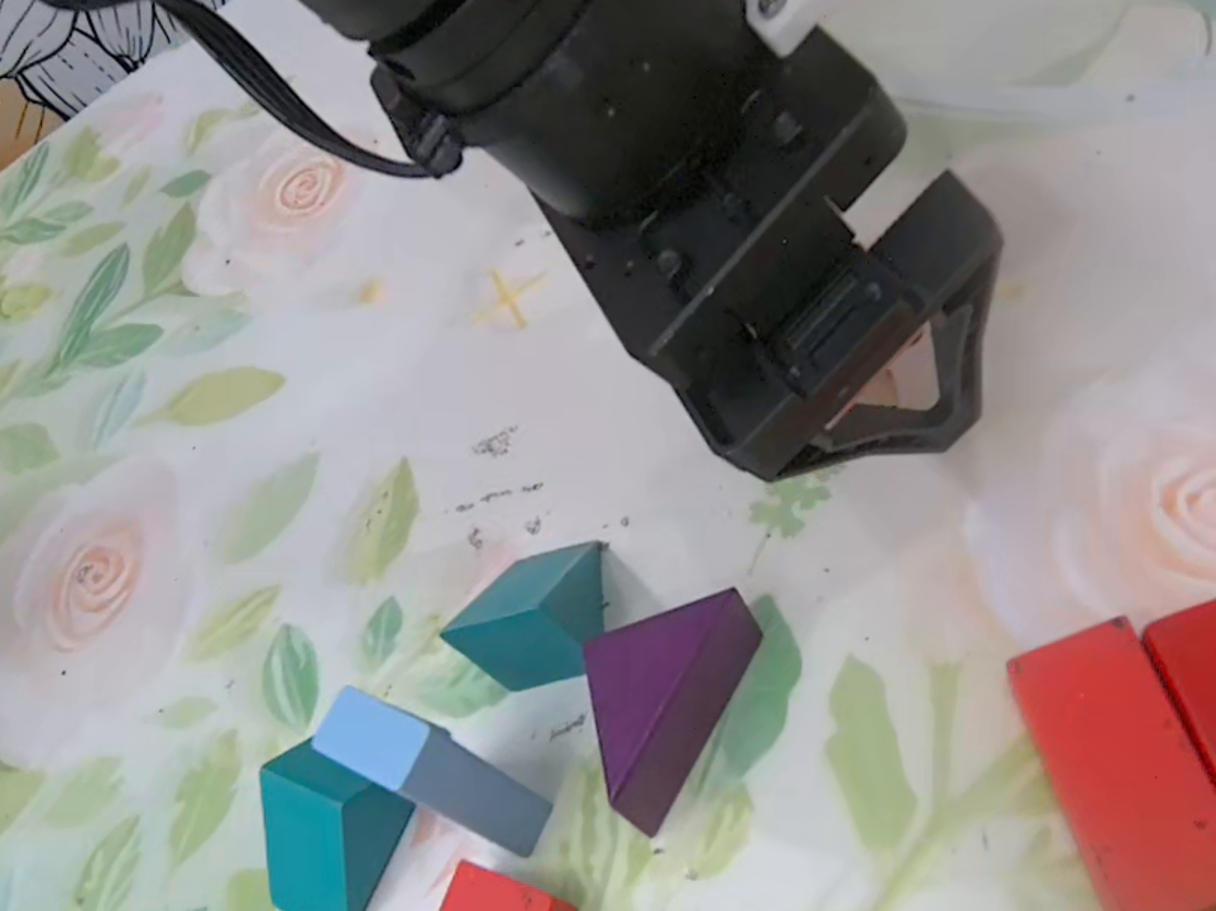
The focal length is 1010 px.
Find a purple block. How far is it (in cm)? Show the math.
Pixel: (658, 667)
Endpoints: (584, 656), (715, 726)
Span in the image = √((715 − 584)² + (726 − 656)²) = 149 px
True span ≈ 3.7 cm
Depth = focal length × true span / span in the image = 1010 × 3.7 / 149 = 25.1 cm
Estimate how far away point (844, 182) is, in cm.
18.8
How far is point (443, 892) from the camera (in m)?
0.269
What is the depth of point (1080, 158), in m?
0.316
